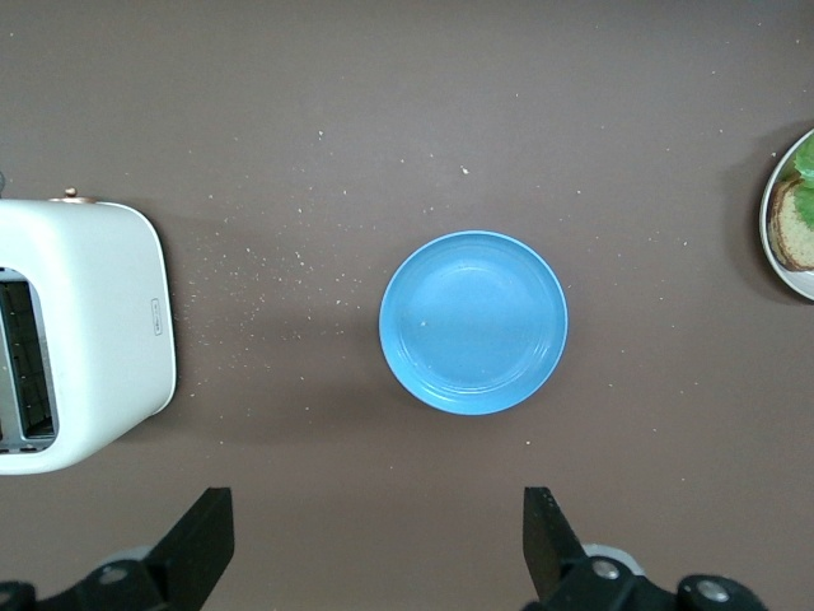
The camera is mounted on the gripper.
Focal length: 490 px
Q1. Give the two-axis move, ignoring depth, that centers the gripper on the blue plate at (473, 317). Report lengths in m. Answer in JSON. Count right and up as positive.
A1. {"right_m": 0.077, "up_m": 0.022}

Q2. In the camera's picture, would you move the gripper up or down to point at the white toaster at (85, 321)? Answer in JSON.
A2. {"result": "up"}

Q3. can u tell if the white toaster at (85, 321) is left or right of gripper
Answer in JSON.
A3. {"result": "left"}

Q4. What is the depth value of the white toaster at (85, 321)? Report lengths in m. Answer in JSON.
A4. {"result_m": 0.391}

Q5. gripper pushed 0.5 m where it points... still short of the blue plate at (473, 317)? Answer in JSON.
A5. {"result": false}

